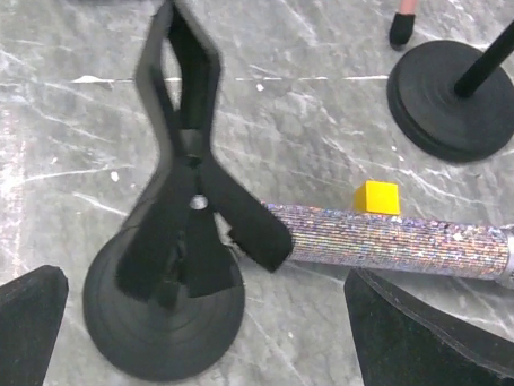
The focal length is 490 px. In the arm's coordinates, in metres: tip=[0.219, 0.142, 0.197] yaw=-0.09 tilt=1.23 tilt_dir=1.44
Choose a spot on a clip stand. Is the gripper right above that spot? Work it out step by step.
Clip stand: at (180, 335)
Where the gripper would land: (201, 281)
Error right in the image ≈ 0.000 m
Error up in the image ≈ 0.007 m (measured in the arm's xy plane; from this camera angle, the point appears below the landing spot)
Image right, in the arm's axes = (cos(yaw), sin(yaw)) = (cos(-0.09), sin(-0.09)) = (0.996, -0.090)
Image up, in the arm's axes = (-sin(yaw), cos(yaw)) = (0.090, 0.996)
Move = error right · image right + error up · image up = 0.000 · (0.996, -0.090) + 0.007 · (0.090, 0.996) = (0.001, 0.007) m
Target = tip + move = (0.219, 0.142) + (0.001, 0.007) = (0.220, 0.149) m
Distance to move = √(0.001² + 0.007²) = 0.007 m
Lined up (within 0.02 m)? 0.007 < 0.02, so yes
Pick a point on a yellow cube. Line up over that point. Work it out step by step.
Yellow cube: at (375, 196)
Where the gripper would land: (201, 281)
Error right in the image ≈ 0.140 m
Error up in the image ≈ 0.108 m
Image right, in the arm's axes = (cos(yaw), sin(yaw)) = (cos(-0.09), sin(-0.09)) = (0.996, -0.090)
Image up, in the arm's axes = (-sin(yaw), cos(yaw)) = (0.090, 0.996)
Move = error right · image right + error up · image up = 0.140 · (0.996, -0.090) + 0.108 · (0.090, 0.996) = (0.149, 0.095) m
Target = tip + move = (0.219, 0.142) + (0.149, 0.095) = (0.368, 0.237) m
Distance to move = √(0.149² + 0.095²) = 0.177 m
Already lined up (within 0.02 m)? 0.177 ≥ 0.02, so no
